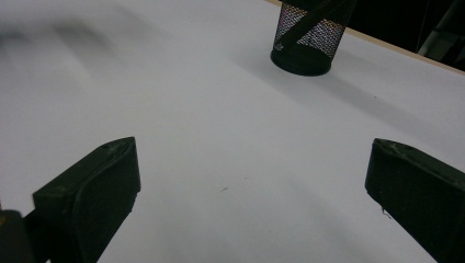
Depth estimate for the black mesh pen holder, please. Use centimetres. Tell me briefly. I'd say 27.2 cm.
